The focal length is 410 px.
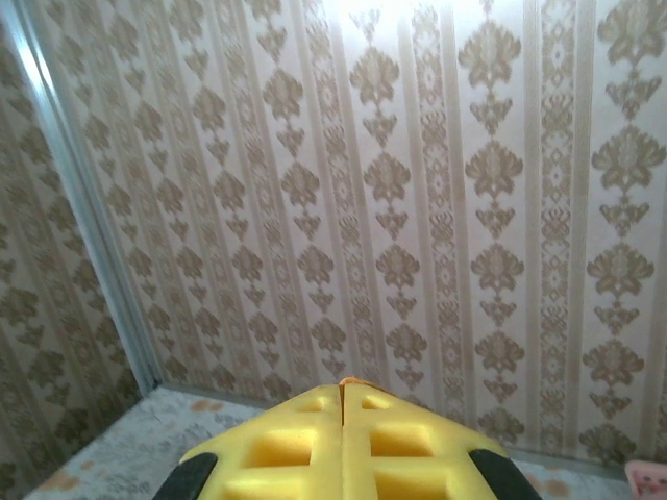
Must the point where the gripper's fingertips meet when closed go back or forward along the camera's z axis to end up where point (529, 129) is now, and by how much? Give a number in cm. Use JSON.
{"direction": "forward", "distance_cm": 38.5}

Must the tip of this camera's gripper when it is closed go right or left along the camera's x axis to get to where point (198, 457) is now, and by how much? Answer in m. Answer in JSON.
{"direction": "left", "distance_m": 0.023}

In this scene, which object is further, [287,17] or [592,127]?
[287,17]

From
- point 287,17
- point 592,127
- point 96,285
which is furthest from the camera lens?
point 96,285

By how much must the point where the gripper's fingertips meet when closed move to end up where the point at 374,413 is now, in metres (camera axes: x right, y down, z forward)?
(0.006, -0.005, -0.017)

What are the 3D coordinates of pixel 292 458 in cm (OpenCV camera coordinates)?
(-0.8, 3.8, 7.3)

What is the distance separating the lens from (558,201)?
0.493 m

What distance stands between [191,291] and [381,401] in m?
0.809

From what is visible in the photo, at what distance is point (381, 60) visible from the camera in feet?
1.699

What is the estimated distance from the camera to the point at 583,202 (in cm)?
48.2

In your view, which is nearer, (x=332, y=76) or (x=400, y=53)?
(x=400, y=53)

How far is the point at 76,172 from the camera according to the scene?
806 mm

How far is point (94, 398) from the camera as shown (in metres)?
0.864

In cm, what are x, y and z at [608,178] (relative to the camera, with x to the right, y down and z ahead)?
(31.2, -8.2, 46.3)

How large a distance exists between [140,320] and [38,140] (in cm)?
42.2

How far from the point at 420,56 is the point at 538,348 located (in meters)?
0.424

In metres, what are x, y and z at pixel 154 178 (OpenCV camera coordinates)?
(-0.340, -0.133, 0.756)

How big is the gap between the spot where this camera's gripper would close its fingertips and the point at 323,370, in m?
0.688

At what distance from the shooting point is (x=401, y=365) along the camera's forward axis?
2.221ft

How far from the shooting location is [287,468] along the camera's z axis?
0.060m

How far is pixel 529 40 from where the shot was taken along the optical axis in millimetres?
447

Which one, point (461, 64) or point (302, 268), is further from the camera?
point (302, 268)

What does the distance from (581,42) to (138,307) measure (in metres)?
0.934

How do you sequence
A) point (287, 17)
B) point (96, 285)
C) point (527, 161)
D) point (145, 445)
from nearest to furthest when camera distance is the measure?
point (527, 161) < point (287, 17) < point (145, 445) < point (96, 285)

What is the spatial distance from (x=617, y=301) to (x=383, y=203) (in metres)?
0.325

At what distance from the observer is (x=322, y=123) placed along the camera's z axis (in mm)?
582

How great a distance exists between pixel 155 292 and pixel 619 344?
33.02 inches
